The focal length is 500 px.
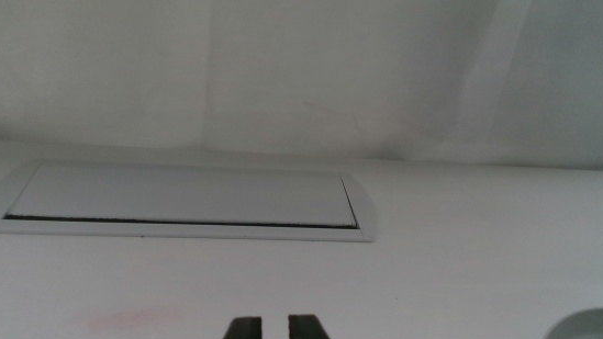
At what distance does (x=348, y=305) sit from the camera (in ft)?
1.189

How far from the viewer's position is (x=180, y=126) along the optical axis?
540 mm

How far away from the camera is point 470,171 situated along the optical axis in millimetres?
570

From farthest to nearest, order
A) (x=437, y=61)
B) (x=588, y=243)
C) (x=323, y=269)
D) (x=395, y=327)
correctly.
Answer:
(x=437, y=61) → (x=588, y=243) → (x=323, y=269) → (x=395, y=327)

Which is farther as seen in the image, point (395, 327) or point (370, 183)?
point (370, 183)

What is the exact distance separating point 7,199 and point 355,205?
31.1cm

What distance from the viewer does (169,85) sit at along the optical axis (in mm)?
512

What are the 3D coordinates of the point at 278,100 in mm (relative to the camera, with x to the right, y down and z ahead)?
(-25, -74, 532)

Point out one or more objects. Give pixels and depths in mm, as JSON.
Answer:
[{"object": "panel", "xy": [182, 199], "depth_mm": 459}]

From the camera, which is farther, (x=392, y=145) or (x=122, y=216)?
(x=392, y=145)

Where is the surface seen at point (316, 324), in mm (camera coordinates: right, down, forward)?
(3, 28, 92)

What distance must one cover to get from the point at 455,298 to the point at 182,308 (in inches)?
7.92

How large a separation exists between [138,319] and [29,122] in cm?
30.6

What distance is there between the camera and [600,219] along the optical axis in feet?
1.647

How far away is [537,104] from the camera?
0.571 metres

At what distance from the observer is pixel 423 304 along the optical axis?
37.1cm

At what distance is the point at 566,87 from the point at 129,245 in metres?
0.491

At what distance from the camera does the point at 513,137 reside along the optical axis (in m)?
0.587
